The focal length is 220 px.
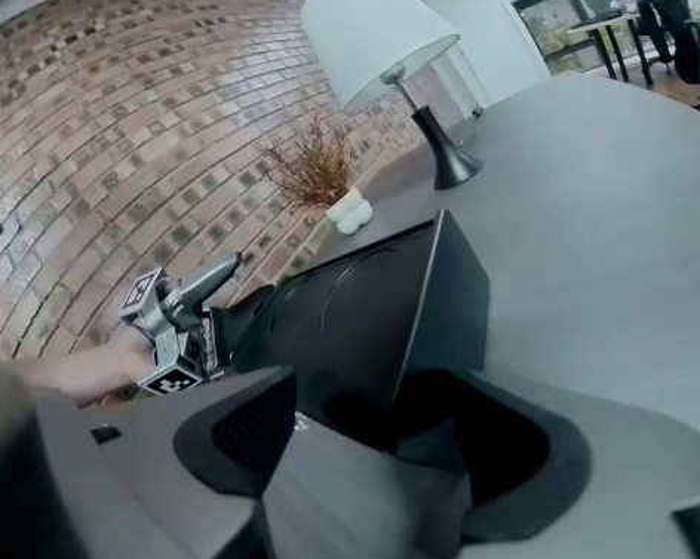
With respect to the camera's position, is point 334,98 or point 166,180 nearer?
point 166,180

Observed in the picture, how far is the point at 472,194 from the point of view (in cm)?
28.2

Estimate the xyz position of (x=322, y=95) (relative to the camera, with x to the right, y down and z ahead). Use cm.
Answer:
(-14.9, -88.2, 88.3)

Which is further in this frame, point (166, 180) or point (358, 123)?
point (358, 123)

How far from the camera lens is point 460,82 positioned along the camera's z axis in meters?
2.109

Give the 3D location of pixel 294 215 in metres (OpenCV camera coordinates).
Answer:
(-0.193, -0.217, 0.743)

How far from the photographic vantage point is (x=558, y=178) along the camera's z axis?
17.6 cm

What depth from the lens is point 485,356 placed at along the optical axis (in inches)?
5.42

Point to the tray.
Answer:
[352, 313]

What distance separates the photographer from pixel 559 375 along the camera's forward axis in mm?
93

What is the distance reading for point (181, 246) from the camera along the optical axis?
51.8 centimetres

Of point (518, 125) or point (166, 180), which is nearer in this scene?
point (518, 125)

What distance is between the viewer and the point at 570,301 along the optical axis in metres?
0.112

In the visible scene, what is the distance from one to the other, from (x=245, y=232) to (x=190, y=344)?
1.601 ft

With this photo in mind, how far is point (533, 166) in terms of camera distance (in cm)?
21.9

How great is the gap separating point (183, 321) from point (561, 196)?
435 mm

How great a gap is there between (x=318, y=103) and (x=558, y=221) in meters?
1.098

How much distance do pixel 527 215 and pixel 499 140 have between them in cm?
27.5
